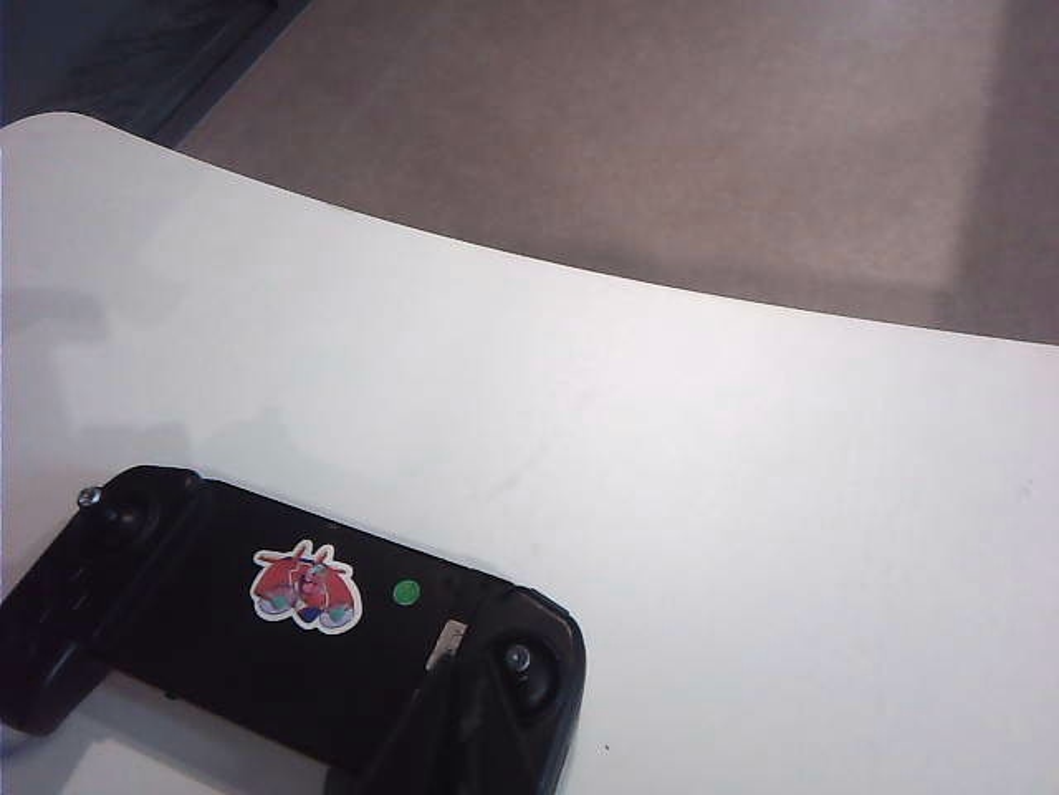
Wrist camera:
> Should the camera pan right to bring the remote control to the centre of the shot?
no
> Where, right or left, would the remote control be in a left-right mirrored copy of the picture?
right
